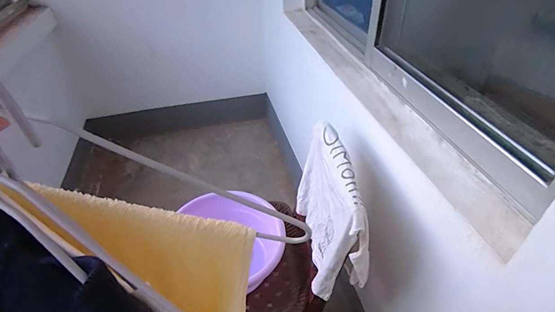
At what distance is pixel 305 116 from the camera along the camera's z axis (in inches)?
95.23

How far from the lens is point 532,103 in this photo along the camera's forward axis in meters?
2.202

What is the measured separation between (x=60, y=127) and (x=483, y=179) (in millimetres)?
2345

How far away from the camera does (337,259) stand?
779 mm

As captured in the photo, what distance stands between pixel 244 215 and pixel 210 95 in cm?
160.2

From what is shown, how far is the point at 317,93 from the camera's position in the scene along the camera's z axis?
240.6 cm

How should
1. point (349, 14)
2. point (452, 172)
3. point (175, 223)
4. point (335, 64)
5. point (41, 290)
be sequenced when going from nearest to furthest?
point (41, 290) → point (175, 223) → point (452, 172) → point (335, 64) → point (349, 14)

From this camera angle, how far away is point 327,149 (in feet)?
2.936

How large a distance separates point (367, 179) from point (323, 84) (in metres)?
1.403

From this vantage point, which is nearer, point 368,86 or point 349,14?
point 368,86

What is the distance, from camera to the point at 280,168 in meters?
2.133

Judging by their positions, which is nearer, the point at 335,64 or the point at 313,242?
the point at 313,242

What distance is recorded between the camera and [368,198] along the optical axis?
3.439ft

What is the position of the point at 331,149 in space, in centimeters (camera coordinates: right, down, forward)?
(13.9, -1.5, 88.2)

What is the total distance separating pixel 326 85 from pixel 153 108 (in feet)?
4.001

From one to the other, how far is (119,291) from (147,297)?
1.9 cm

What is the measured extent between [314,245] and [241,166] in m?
1.345

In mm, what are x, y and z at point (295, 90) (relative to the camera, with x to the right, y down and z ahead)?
(127, -475, 2465)

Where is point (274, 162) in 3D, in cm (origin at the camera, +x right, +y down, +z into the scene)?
(-2.0, 4.3, 217.9)

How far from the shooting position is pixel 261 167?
2.191 meters

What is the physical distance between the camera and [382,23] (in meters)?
1.047

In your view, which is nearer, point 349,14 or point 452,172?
point 452,172

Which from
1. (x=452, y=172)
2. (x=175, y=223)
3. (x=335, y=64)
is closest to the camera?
(x=175, y=223)
